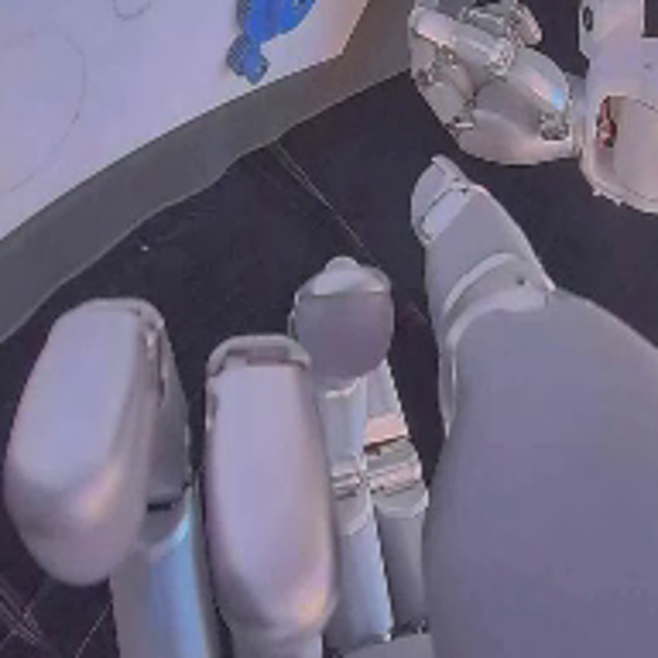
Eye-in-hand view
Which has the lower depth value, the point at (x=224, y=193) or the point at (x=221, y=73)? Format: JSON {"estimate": "point at (x=221, y=73)"}
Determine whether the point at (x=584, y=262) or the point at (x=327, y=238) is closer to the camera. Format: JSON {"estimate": "point at (x=327, y=238)"}
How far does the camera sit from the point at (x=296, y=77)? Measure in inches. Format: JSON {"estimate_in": 15.5}
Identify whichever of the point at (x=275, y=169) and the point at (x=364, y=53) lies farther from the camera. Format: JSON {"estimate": "point at (x=275, y=169)"}
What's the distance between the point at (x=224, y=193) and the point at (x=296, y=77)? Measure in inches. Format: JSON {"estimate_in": 18.3}
